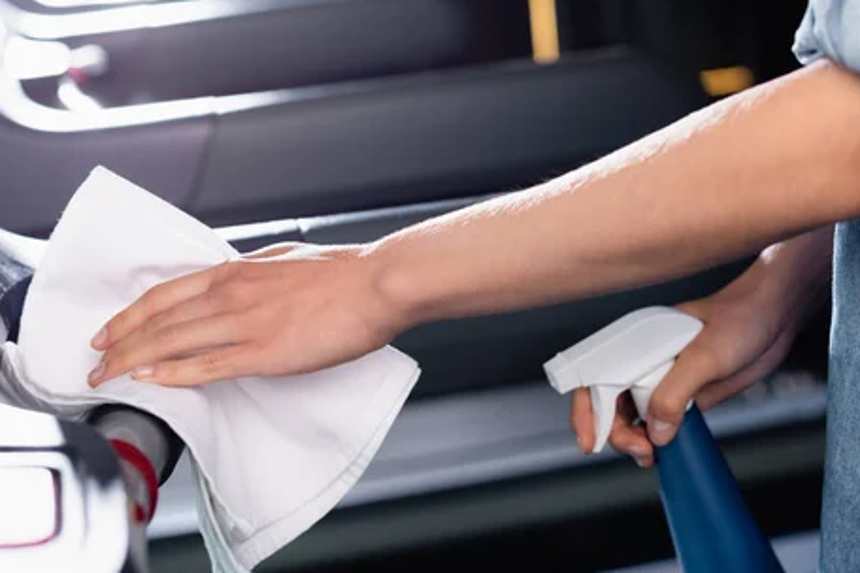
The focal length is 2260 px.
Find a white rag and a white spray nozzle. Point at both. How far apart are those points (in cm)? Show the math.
White rag: pixel (221, 421), depth ~ 133.1 cm
White spray nozzle: pixel (623, 362), depth ~ 141.6 cm
Gap in the image plane ~ 24.7 cm
Depth gap = 141.6 - 133.1 = 8.5 cm
Total distance = sqrt(gap in the image plane**2 + depth gap**2) = sqrt(24.7**2 + 8.5**2) = 26.1 cm
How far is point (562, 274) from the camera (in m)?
1.308
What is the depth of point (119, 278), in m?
1.350
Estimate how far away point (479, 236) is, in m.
1.316
